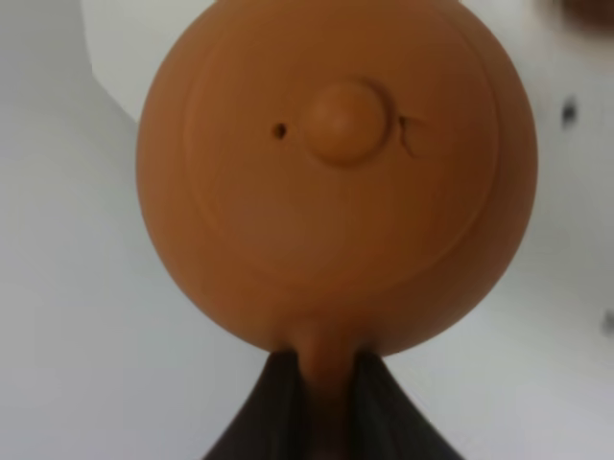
range to point column 212, row 380 - 19.0 inches.
estimated 3D distance, point column 13, row 160 to point column 13, row 245 - 3.2 inches.
distance from camera to point column 34, row 120 - 21.4 inches.
